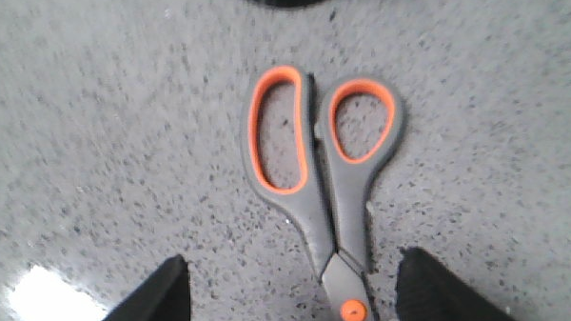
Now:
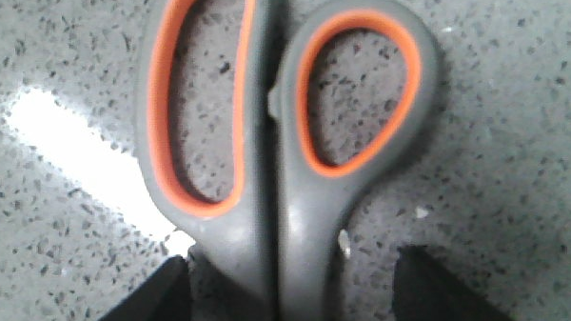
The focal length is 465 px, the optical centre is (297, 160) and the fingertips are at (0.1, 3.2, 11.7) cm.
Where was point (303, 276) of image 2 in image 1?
[349, 223]
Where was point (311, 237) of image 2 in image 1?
[350, 199]
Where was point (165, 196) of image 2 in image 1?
[261, 184]
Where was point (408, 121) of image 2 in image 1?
[392, 132]
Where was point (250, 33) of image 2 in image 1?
[300, 98]
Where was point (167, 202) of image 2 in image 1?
[263, 187]
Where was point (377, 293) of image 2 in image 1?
[395, 234]
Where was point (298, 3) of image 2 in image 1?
[321, 86]
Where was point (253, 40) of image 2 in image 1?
[302, 101]
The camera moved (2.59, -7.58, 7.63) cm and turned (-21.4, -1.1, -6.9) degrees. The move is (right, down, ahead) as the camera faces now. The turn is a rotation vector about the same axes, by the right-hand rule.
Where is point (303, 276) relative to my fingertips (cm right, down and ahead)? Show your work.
Same point in image 1: (349, 223)
Lens distortion: small
Without the rotation = (349, 223) rotated by (21.4, 1.1, 6.9) degrees = (362, 54)
Disparity in y = 54 − 276 = -222 px
Pixels from centre = 54 − 160 = -106 px
Depth = (focal length × move down − pixels from centre × move ahead) ÷ disparity = (465 × (-7.58) − (-106) × 7.63) ÷ (-222) = (-3524.7 − (-808.78)) ÷ (-222) = -2715.92 ÷ (-222) = 12.2 cm
Right of the camera = (x − centre x) × depth ÷ focal length = (303 − 297) × 12.2 ÷ 465 = 0.2 cm
Down from the camera = (y − centre y) × depth ÷ focal length = (276 − 160) × 12.2 ÷ 465 = 3.0 cm
From the fingertips = (right, down, depth) − fingertips = (0.2, 3.0, 12.2) − (0.1, 3.2, 11.7) = (0.1, -0.2, 0.5) cm
Between the fingers? yes
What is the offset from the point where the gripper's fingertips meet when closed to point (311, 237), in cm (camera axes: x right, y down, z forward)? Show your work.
Same point in image 1: (350, 199)
Lens distortion: small
Without the rotation = (350, 199) rotated by (21.4, 1.1, 6.9) degrees = (367, 29)
Disparity in y = 29 − 237 = -208 px
Pixels from centre = 29 − 160 = -131 px
Depth = (focal length × move down − pixels from centre × move ahead) ÷ disparity = (465 × (-7.58) − (-131) × 7.63) ÷ (-208) = (-3524.7 − (-999.53)) ÷ (-208) = -2525.17 ÷ (-208) = 12.1 cm
Right of the camera = (x − centre x) × depth ÷ focal length = (311 − 297) × 12.1 ÷ 465 = 0.4 cm
Down from the camera = (y − centre y) × depth ÷ focal length = (237 − 160) × 12.1 ÷ 465 = 2.0 cm
From the fingertips = (right, down, depth) − fingertips = (0.4, 2.0, 12.1) − (0.1, 3.2, 11.7) = (0.3, -1.2, 0.4) cm
Between the fingers? maybe
